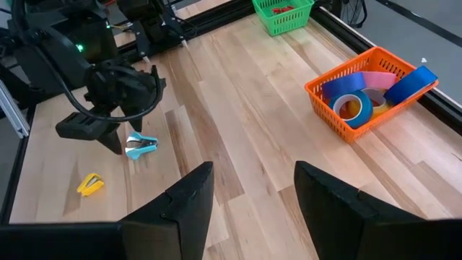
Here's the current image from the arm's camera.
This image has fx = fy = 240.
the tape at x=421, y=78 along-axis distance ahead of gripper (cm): 22
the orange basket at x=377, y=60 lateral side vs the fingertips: right
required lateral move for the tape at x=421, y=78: right
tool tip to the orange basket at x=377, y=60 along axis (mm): 316
